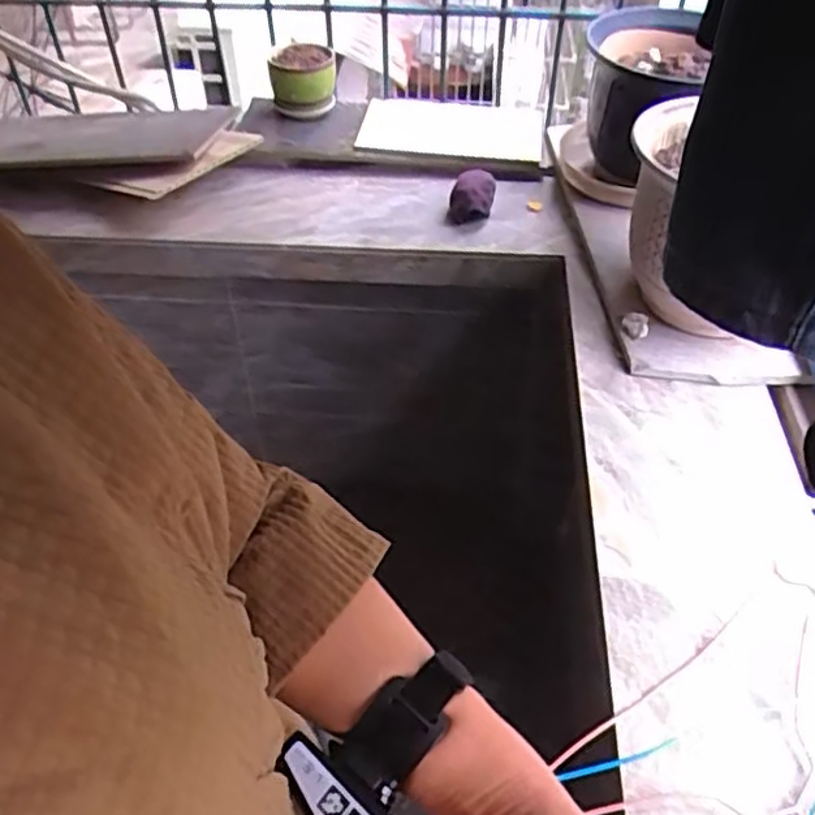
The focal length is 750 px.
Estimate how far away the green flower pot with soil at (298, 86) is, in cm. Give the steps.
Endpoints: (301, 42), (301, 119)
Actual span ~ 14.4 cm
Apparent span = 119 - 42 = 77 px
Distance = focal length * actual span / apparent span = 750 * 14.4 / 77 = 140.3 cm
